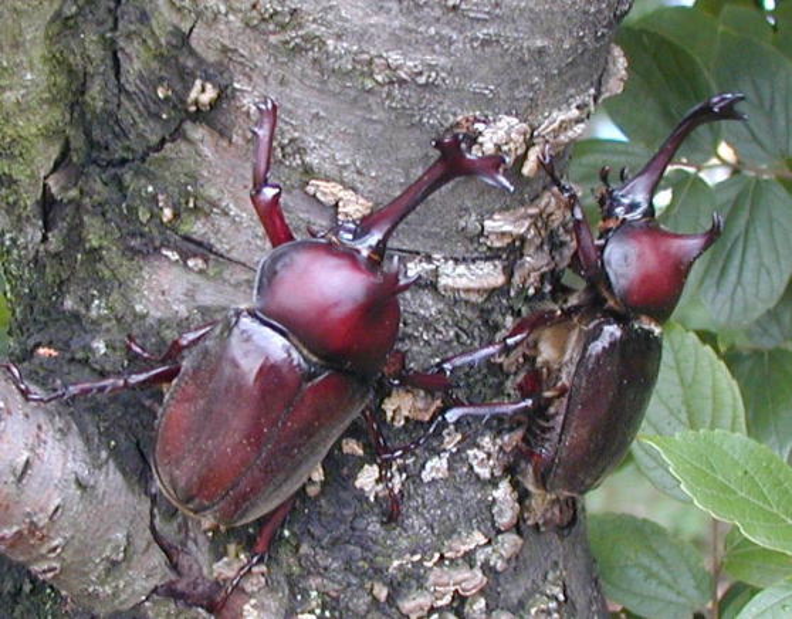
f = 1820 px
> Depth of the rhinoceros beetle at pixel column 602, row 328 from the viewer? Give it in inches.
11.5 inches
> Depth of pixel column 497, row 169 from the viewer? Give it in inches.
9.7 inches
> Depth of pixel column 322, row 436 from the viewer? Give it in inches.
9.9 inches
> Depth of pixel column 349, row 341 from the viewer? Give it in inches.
10.0 inches
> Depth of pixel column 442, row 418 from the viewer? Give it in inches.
10.4 inches
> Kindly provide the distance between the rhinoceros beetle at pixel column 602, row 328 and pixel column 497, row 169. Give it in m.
0.052 meters
